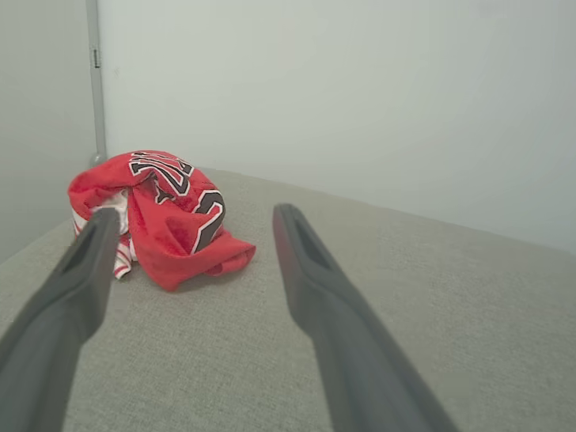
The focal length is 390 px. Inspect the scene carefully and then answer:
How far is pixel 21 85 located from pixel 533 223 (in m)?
0.87

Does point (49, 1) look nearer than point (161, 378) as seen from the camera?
No

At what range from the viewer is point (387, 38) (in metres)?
0.62

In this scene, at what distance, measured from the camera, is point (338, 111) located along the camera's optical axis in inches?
26.78

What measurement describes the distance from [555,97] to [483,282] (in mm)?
370

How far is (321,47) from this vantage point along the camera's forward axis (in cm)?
64.4

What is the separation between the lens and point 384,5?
602 mm

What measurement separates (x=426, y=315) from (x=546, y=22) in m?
0.48

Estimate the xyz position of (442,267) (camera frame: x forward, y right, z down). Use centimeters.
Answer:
(40.9, 14.6, 4.9)

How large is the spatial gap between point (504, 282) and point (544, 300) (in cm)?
3.3

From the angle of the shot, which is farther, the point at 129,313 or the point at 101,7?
the point at 101,7

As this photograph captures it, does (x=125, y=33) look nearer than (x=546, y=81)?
No

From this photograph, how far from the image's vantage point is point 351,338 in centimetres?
7.1

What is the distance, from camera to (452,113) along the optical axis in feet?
2.11

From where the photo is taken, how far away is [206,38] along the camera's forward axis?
67.8cm

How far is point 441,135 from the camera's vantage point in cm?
66.0

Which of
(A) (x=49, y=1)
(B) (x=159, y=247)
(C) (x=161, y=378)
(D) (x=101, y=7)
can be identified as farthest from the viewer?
(D) (x=101, y=7)

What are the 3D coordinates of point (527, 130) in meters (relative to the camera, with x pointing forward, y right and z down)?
(0.631, 0.351, -0.128)

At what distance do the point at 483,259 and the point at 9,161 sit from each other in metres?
0.71

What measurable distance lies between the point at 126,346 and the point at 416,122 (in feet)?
1.85

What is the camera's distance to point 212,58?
0.69 metres

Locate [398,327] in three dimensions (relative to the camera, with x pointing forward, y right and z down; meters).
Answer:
(0.321, 0.082, 0.085)

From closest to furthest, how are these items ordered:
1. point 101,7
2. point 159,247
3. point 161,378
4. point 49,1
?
point 161,378
point 159,247
point 49,1
point 101,7
